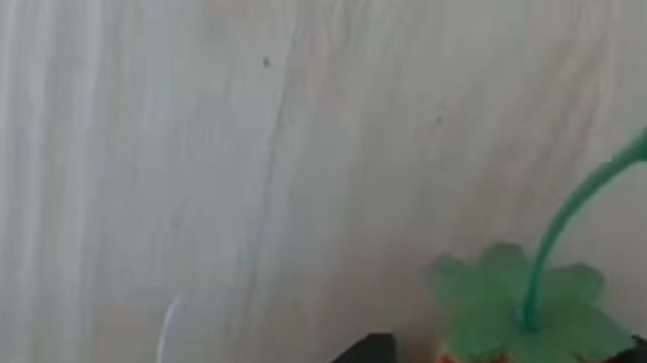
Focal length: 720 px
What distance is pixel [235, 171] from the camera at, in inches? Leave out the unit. 4.4
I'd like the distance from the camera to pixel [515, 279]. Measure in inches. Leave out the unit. 4.0
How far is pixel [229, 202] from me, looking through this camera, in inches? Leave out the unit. 4.4
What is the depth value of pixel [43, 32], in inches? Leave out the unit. 4.6
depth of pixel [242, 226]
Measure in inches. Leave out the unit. 4.4
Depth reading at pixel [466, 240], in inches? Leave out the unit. 4.2
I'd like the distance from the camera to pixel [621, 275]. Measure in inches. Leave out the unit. 4.1
